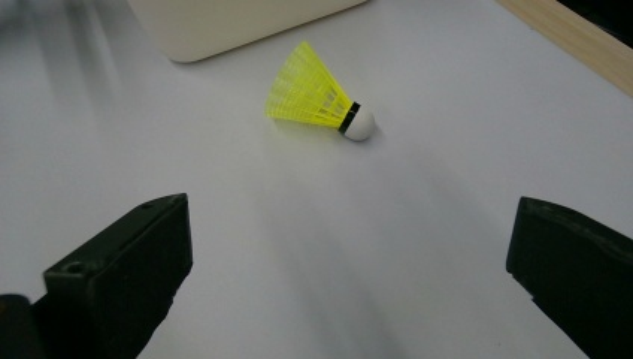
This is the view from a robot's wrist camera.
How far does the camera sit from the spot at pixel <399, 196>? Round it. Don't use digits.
twenty-four centimetres
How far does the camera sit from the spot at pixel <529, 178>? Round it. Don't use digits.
twenty-four centimetres
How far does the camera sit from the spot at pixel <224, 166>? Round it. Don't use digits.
twenty-five centimetres
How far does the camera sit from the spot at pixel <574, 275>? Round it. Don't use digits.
seven centimetres
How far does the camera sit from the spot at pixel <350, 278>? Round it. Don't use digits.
twenty-one centimetres
